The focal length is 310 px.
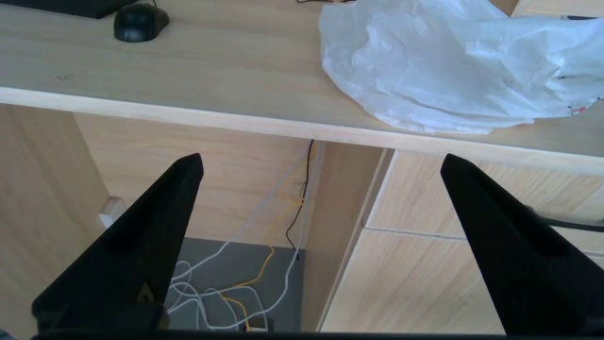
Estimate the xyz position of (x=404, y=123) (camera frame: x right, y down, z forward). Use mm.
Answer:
(112, -53, 322)

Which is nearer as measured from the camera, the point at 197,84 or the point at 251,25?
the point at 197,84

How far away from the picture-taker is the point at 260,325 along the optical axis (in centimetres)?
107.3

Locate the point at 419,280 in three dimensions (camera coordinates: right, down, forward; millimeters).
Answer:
(201, 178, 505)

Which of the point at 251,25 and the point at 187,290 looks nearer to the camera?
the point at 251,25

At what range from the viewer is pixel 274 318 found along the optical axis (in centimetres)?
108.4

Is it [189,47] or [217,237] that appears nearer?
[189,47]

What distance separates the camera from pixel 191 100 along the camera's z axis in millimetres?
333

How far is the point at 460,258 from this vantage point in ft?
1.495

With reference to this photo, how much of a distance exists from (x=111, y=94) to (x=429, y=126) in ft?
1.121

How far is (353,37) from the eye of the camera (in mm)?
351

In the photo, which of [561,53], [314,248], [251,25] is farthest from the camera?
[314,248]

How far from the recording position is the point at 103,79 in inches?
13.71

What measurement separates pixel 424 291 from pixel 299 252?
75.3 cm

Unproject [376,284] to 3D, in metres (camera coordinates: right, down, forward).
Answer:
(0.135, 0.193, 0.528)

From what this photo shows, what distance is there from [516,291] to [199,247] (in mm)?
1268

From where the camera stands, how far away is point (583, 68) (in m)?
0.295

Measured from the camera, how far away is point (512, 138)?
0.318m

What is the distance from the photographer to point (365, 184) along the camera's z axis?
16.76 inches

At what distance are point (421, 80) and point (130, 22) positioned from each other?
0.383 meters

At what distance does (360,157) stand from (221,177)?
67.3 cm

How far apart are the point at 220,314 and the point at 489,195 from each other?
1145 mm

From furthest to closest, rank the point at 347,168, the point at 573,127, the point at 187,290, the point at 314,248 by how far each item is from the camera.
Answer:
the point at 187,290 > the point at 314,248 > the point at 347,168 > the point at 573,127
